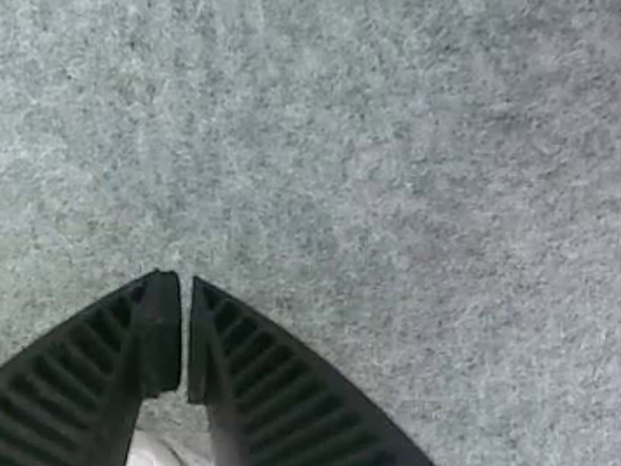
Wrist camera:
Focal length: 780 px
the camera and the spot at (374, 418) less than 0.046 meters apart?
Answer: No
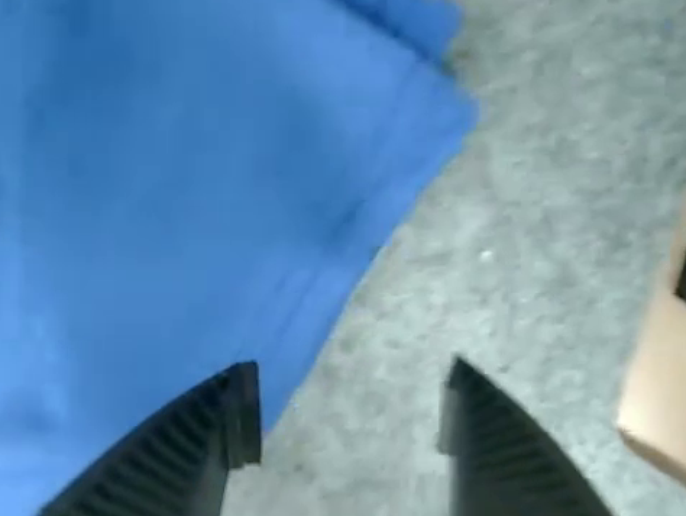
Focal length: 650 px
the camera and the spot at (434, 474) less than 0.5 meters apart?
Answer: Yes
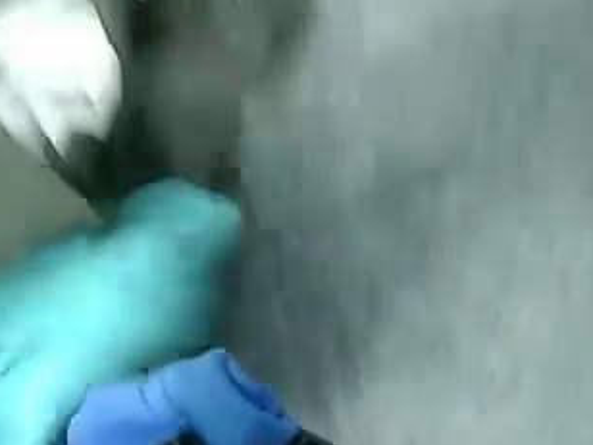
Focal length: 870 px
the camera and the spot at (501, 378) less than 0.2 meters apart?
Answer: No
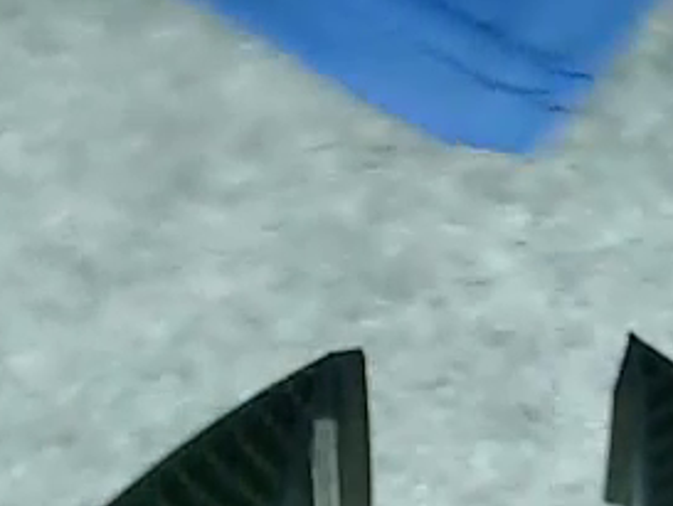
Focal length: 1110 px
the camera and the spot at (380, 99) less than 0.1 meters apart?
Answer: No
